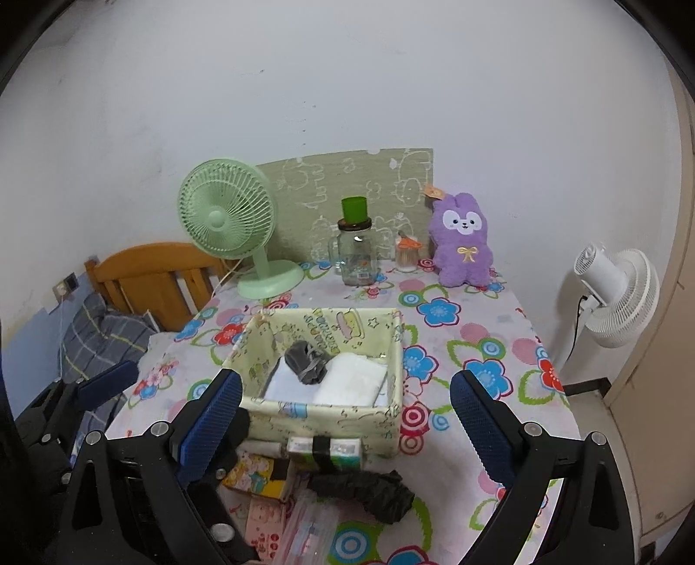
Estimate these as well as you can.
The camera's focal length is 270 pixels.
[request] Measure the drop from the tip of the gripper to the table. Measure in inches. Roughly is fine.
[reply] 8 inches
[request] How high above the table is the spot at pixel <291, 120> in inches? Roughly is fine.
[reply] 15 inches
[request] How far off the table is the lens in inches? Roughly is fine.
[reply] 12 inches
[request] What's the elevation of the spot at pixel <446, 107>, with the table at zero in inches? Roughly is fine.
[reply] 15 inches
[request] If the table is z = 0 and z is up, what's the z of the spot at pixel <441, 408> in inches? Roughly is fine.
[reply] 0 inches
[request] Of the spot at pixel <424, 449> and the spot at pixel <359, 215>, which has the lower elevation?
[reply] The spot at pixel <424, 449>
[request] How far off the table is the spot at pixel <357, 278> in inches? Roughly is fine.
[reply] 1 inch
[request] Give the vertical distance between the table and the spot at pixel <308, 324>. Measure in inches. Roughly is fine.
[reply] 3 inches
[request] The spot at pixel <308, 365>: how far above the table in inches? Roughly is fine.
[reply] 2 inches
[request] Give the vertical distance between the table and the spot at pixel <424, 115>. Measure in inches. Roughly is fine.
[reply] 14 inches
